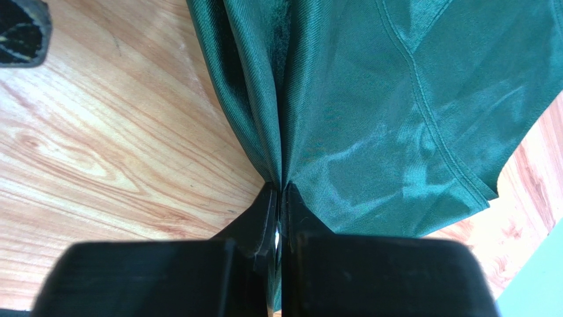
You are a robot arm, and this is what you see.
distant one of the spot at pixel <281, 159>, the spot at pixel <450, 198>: the spot at pixel <450, 198>
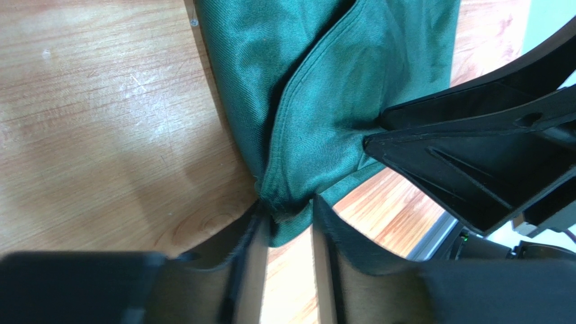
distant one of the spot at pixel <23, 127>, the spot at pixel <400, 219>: the spot at pixel <400, 219>
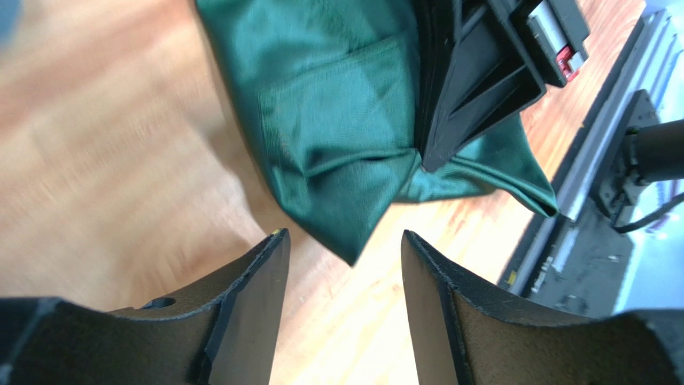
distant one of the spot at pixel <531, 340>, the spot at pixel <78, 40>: the spot at pixel <78, 40>
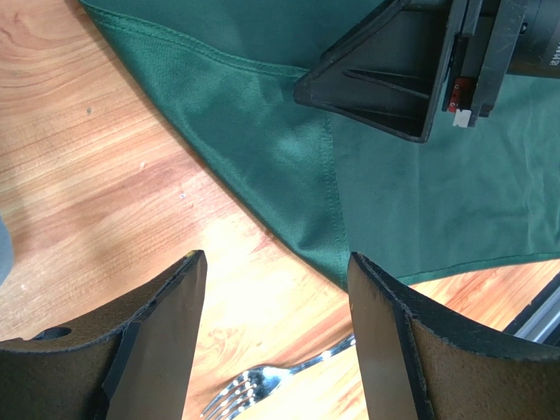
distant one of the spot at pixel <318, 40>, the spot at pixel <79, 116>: the spot at pixel <318, 40>
